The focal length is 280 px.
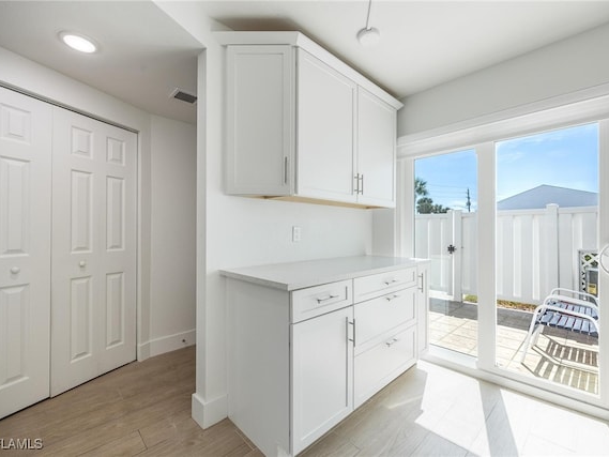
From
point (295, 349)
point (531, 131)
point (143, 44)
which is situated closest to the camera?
point (295, 349)

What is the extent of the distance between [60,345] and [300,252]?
177cm

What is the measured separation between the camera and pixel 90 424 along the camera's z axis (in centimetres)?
164

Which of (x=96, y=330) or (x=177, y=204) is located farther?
(x=177, y=204)

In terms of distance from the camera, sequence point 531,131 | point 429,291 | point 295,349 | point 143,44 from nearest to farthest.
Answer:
1. point 295,349
2. point 143,44
3. point 531,131
4. point 429,291

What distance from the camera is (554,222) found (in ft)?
6.17

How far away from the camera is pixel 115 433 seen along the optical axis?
156 centimetres

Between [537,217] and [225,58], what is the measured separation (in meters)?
2.38

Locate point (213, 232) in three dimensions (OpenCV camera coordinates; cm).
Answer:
(-54, 3, 164)

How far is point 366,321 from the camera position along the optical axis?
5.52 ft

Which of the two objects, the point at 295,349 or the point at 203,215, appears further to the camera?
the point at 203,215

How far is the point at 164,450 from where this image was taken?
144 cm

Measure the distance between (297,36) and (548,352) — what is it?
2718 millimetres

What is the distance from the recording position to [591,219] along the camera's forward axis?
1.72 meters

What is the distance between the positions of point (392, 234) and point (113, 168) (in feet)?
8.03

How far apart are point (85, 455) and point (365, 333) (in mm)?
1584

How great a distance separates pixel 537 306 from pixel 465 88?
5.72ft

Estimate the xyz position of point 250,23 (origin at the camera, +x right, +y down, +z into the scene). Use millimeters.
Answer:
(-325, -1257, 1692)

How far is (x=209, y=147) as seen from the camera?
1.64m

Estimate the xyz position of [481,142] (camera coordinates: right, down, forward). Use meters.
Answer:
(1.40, -0.68, 2.13)

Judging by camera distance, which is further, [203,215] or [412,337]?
[412,337]

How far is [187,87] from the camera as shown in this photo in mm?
2073

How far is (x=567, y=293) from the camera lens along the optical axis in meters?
1.85
